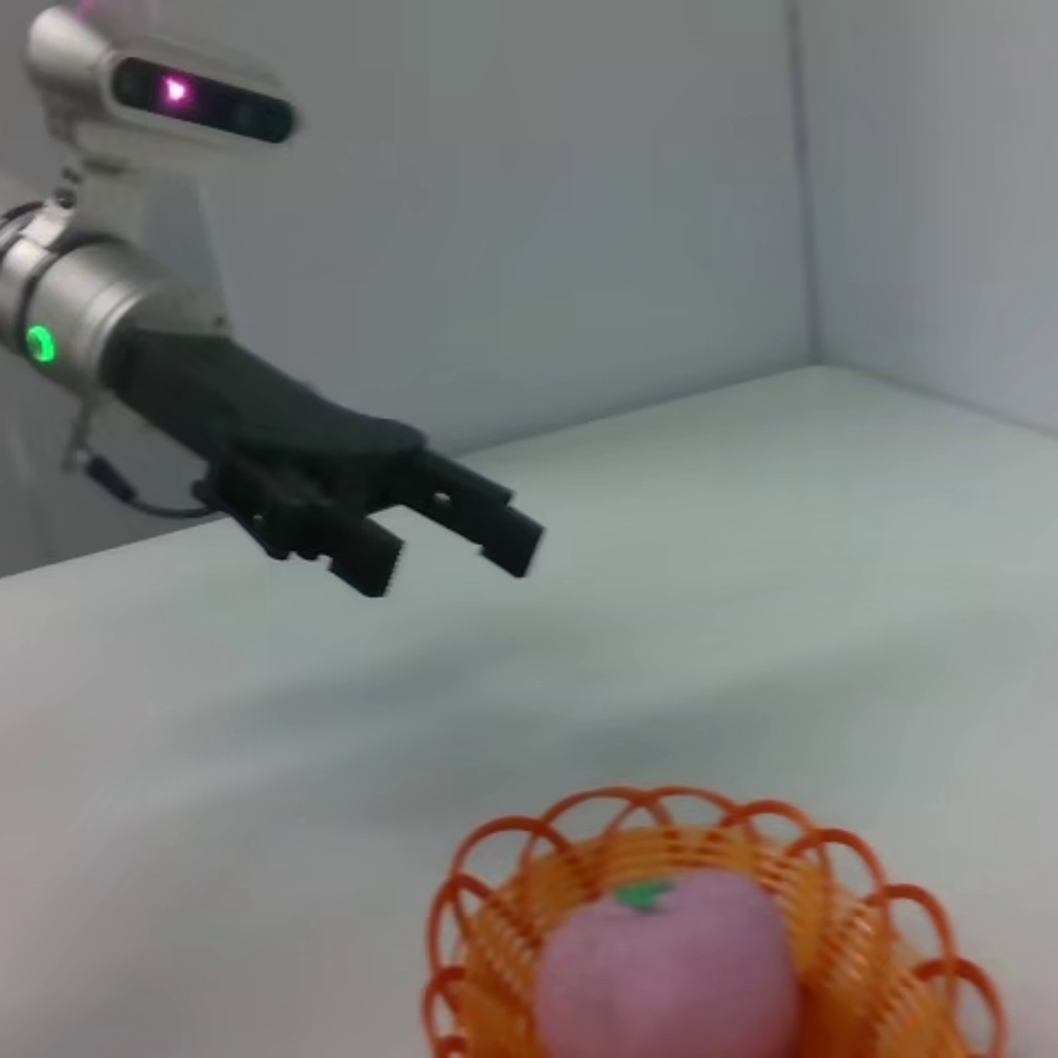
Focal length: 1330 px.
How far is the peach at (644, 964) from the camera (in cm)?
32.6
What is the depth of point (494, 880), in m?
0.444
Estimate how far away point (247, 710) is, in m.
0.587
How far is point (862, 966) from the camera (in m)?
0.347
